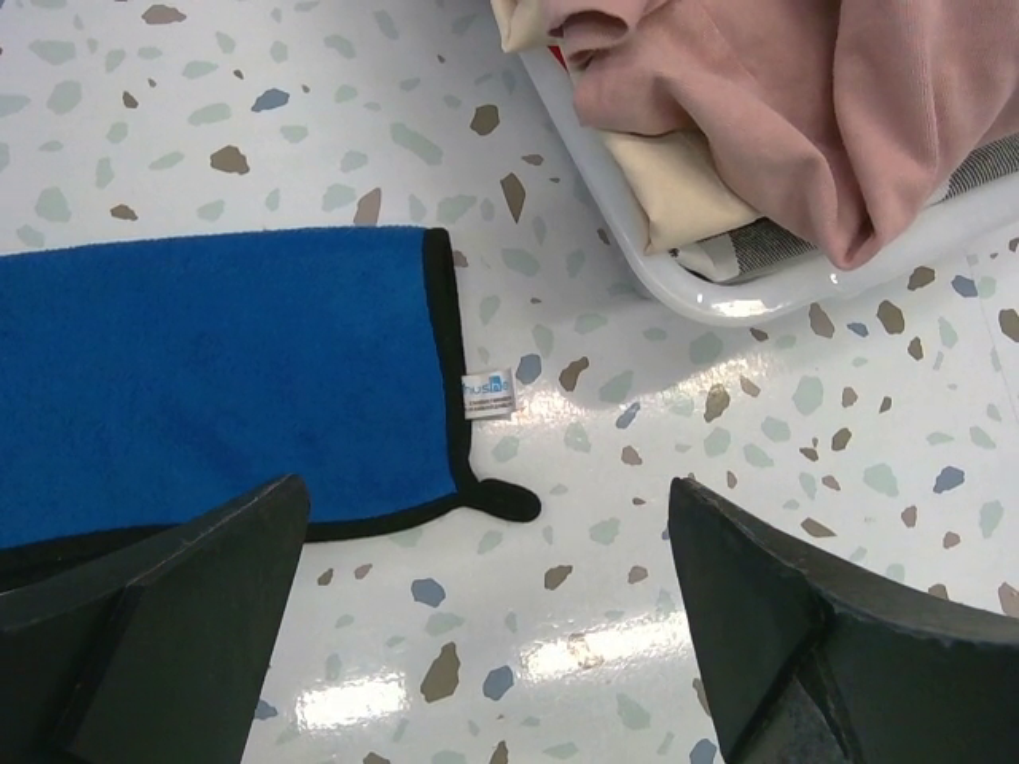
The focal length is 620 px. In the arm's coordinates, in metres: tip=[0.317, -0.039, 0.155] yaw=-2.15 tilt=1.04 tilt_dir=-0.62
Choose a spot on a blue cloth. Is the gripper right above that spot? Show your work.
Blue cloth: pixel (179, 373)
Spot straight below the gripper: (475, 498)
Error right in the image ≈ -0.135 m
Error up in the image ≈ 0.055 m
Image right, in the arm's axes = (cos(yaw), sin(yaw)) = (cos(-2.15), sin(-2.15)) = (-0.547, -0.837)
Image up, in the arm's axes = (-sin(yaw), cos(yaw)) = (0.837, -0.547)
Move = error right × image right + error up × image up = -0.135 × (-0.547, -0.837) + 0.055 × (0.837, -0.547) = (0.120, 0.083) m
New position = tip + move = (0.317, -0.039) + (0.120, 0.083) = (0.437, 0.044) m
Length of the move = √(0.120² + 0.083²) = 0.146 m
Lined up (within 0.02 m)? 0.146 ≥ 0.02, so no
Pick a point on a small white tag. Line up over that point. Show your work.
Small white tag: pixel (489, 397)
Spot straight below the gripper: (475, 498)
Error right in the image ≈ 0.006 m
Error up in the image ≈ 0.047 m
Image right, in the arm's axes = (cos(yaw), sin(yaw)) = (cos(-2.15), sin(-2.15)) = (-0.547, -0.837)
Image up, in the arm's axes = (-sin(yaw), cos(yaw)) = (0.837, -0.547)
Move = error right × image right + error up × image up = 0.006 × (-0.547, -0.837) + 0.047 × (0.837, -0.547) = (0.036, -0.031) m
New position = tip + move = (0.317, -0.039) + (0.036, -0.031) = (0.353, -0.070) m
Length of the move = √(0.036² + (-0.031)²) = 0.048 m
Lined up to begin with (within 0.02 m)? 0.048 ≥ 0.02, so no
